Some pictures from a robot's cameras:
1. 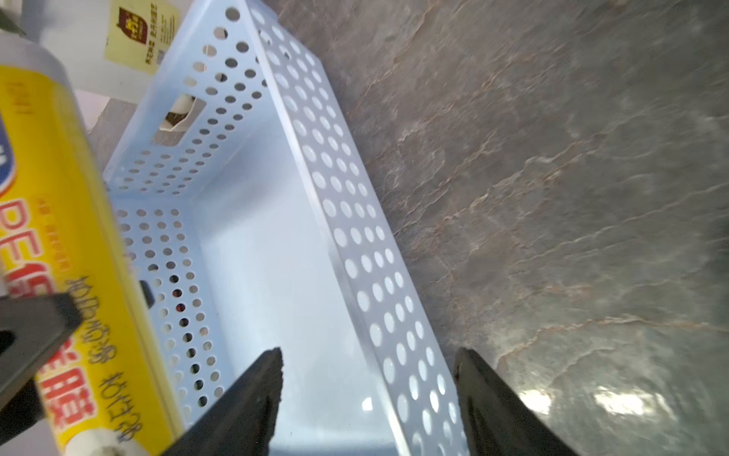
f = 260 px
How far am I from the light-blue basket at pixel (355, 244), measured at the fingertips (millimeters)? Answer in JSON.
{"result_mm": 54}
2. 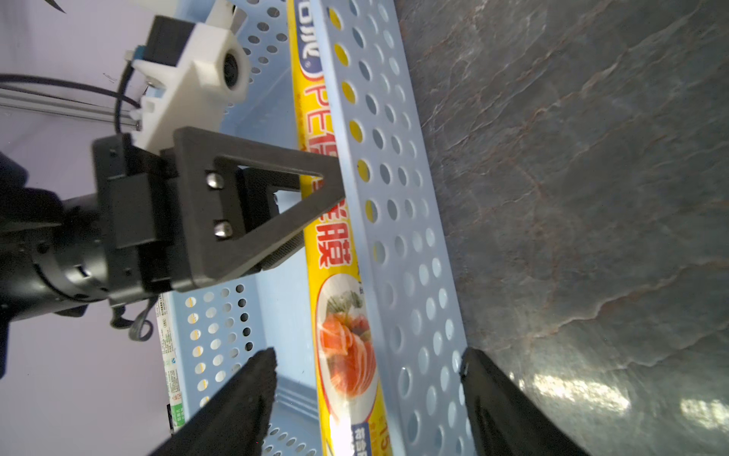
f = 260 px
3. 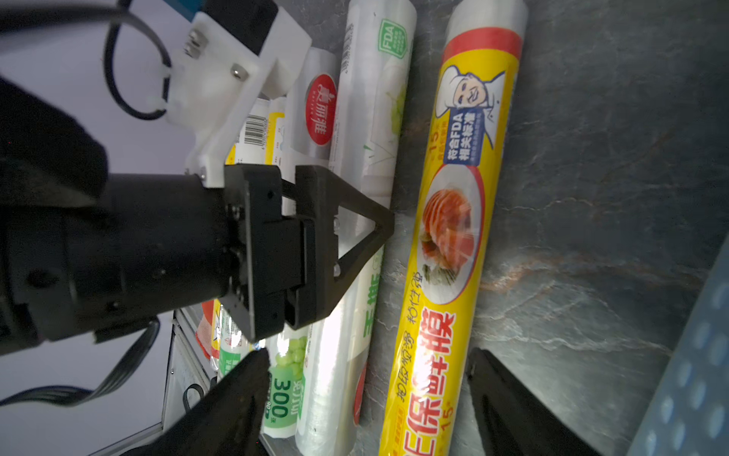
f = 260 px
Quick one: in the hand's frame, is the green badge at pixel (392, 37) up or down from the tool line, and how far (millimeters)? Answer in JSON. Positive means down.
{"down_mm": -114}
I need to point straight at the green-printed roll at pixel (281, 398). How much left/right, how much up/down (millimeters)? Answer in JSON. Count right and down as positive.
{"right_mm": -71, "down_mm": 130}
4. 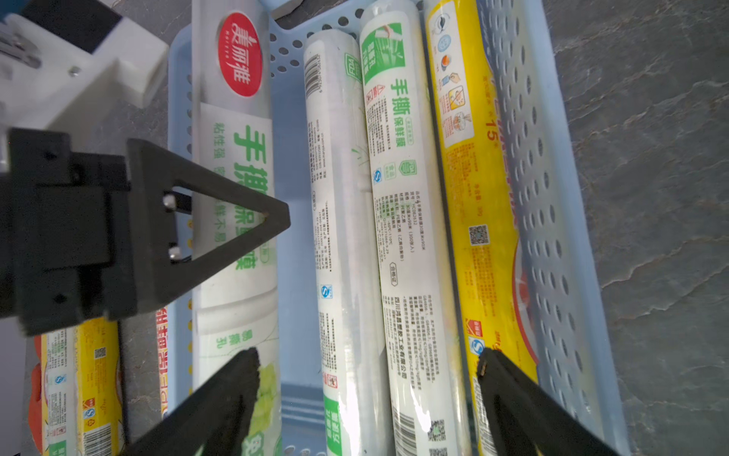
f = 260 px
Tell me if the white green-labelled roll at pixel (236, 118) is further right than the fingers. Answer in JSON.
{"result": false}
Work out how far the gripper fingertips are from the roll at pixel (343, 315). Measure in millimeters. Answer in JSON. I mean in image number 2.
{"result_mm": 23}
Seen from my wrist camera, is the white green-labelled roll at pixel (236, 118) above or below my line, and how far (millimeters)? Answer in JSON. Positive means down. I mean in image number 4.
{"down_mm": -72}
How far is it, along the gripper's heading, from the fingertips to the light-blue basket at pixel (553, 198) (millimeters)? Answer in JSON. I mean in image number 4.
{"result_mm": 40}
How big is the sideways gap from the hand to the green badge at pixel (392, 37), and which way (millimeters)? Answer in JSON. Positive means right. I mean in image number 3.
{"right_mm": 16}
